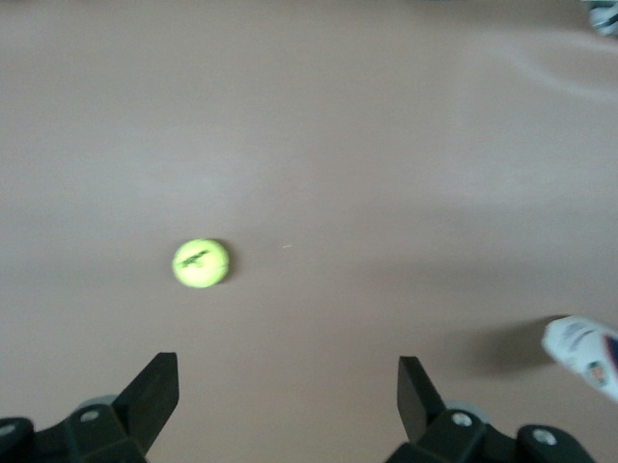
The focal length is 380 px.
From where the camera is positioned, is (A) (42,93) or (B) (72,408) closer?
(A) (42,93)

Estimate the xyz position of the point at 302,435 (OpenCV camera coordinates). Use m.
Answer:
(-0.015, 0.318, 0.591)

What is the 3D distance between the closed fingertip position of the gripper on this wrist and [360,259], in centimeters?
40.5

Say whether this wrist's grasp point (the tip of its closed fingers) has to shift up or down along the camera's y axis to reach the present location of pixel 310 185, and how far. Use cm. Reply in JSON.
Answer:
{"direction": "up", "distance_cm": 13.6}

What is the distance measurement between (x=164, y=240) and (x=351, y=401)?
1.248ft

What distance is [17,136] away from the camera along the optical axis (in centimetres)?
55.6

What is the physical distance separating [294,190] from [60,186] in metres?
0.355

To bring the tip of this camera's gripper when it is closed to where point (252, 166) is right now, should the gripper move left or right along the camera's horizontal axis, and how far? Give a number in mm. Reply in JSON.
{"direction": "left", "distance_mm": 77}

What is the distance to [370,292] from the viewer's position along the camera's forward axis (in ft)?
1.851

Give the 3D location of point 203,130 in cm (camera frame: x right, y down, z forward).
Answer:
(-15.9, -15.4, 54.7)

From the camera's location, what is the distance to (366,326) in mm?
570

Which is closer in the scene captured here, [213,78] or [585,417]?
[213,78]

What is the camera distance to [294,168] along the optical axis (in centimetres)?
54.8

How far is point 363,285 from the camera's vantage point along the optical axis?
56.3cm

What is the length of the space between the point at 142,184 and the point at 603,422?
2.598 ft

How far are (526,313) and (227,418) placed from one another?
49.2 centimetres

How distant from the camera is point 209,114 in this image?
54.4 centimetres

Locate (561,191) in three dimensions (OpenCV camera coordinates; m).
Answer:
(0.363, -0.064, 0.540)

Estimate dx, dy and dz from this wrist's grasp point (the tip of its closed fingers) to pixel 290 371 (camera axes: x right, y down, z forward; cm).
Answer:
(-2.4, 15.0, 41.7)

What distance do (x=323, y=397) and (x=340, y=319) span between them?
12.9 cm

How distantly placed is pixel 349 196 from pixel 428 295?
0.191 meters

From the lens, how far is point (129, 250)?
569 mm

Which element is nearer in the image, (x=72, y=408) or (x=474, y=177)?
(x=474, y=177)

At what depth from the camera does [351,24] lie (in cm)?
52.5

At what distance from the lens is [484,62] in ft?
1.722
